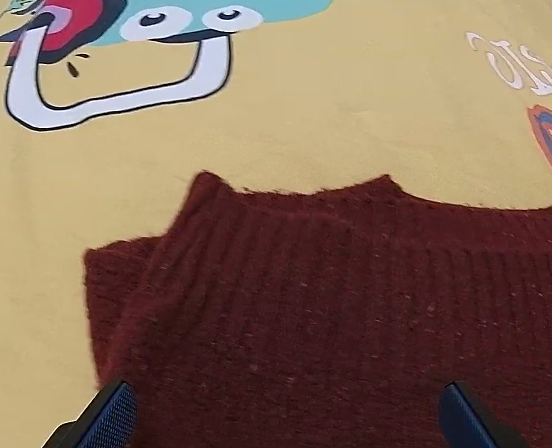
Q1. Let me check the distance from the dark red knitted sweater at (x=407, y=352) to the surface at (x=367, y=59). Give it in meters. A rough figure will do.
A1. 0.29 m.

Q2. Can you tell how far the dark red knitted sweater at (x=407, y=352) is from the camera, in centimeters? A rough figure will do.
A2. 18 cm.

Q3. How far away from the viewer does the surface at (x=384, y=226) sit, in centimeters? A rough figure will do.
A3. 22 cm.

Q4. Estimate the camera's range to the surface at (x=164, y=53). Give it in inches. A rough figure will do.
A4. 14 in.

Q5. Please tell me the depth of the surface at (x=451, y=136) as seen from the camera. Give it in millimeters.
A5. 294 mm.

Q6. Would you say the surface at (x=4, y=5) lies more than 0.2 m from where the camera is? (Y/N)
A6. Y.

